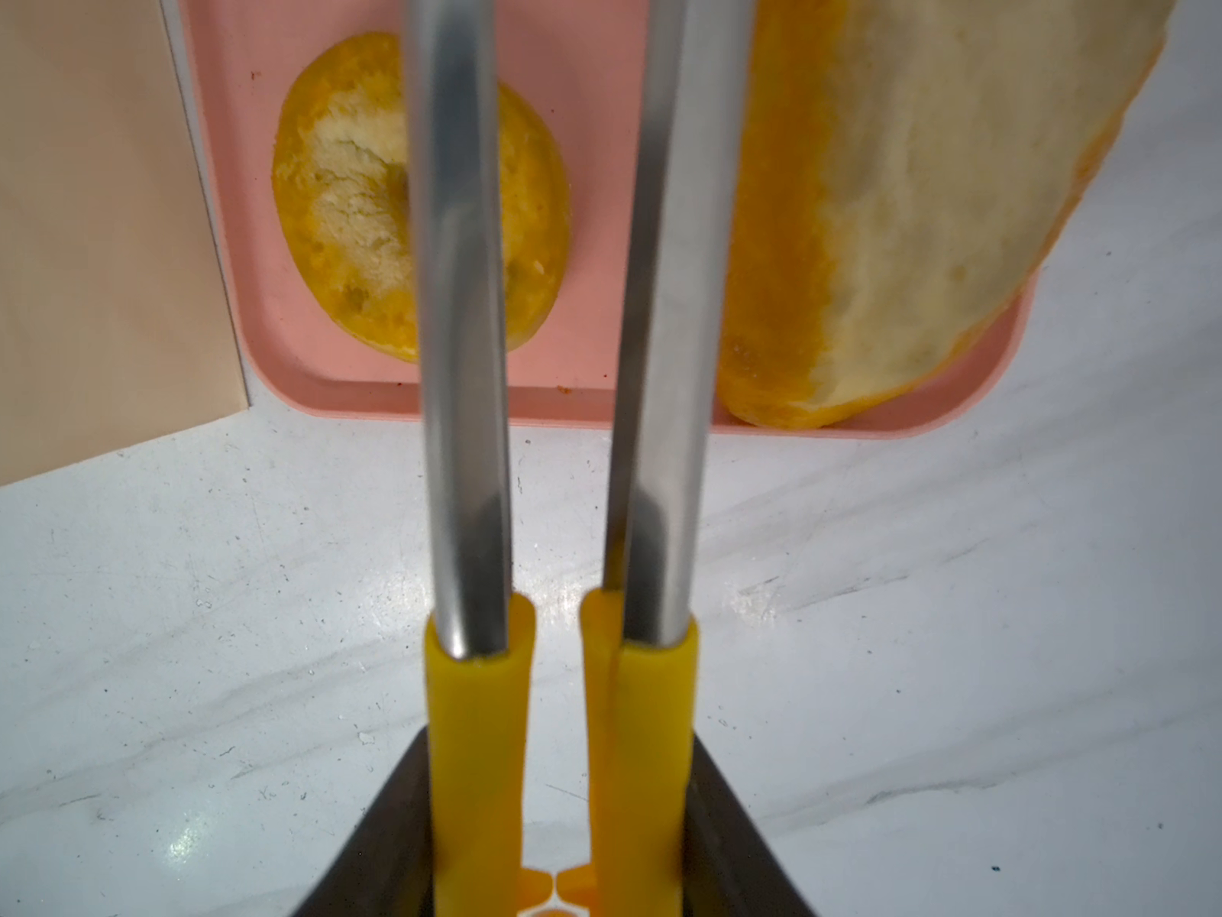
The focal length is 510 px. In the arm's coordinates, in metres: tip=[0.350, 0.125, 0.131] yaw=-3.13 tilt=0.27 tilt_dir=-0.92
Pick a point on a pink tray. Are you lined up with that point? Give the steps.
Pink tray: pixel (569, 49)
Where the gripper would land: (560, 751)
Offset right in the image ≈ -0.015 m
Offset up in the image ≈ 0.150 m
Image right, in the arm's axes = (cos(yaw), sin(yaw)) = (cos(-3.13), sin(-3.13)) = (-1.000, -0.012)
Image up, in the arm's axes = (-sin(yaw), cos(yaw)) = (0.012, -1.000)
Move = offset right × image right + offset up × image up = -0.015 × (-1.000, -0.012) + 0.150 × (0.012, -1.000) = (0.017, -0.150) m
New position = tip + move = (0.350, 0.125) + (0.017, -0.150) = (0.367, -0.025) m
Length of the move = √(0.017² + (-0.150)²) = 0.151 m
Lined up (within 0.02 m)? 0.151 ≥ 0.02, so no
